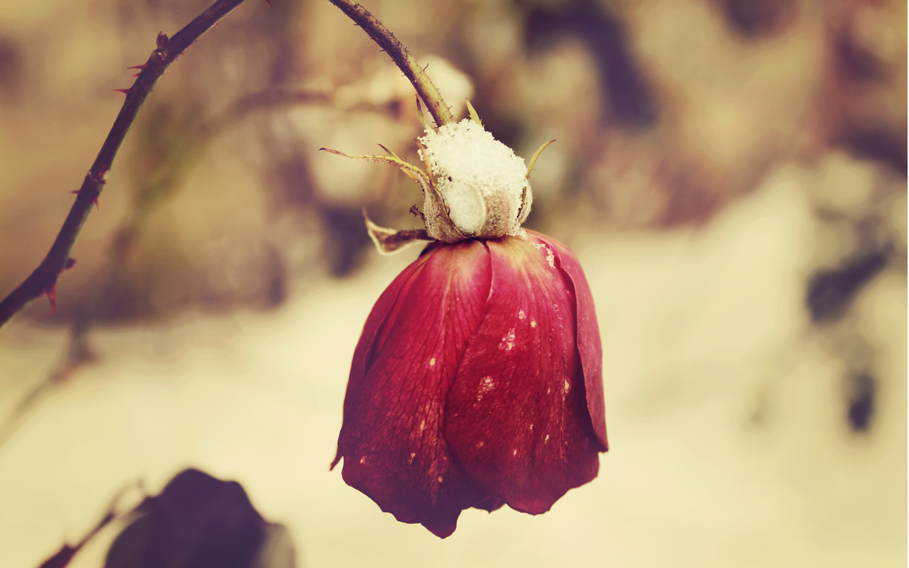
* **width of the withered flower at [474, 351]:** 1.3 inches
* **width of the snow cap at [474, 184]:** 0.7 inches
* **the snow cap at [474, 184] depth (from camera):** 3.2 inches
* **the dark red petal at [414, 388] major axis length:** 1.5 inches
* **the withered flower at [474, 351] longest visible dimension:** 2.3 inches
* **line length the withered flower at [474, 351] to the dark red petal at [414, 388]:** 0.4 inches
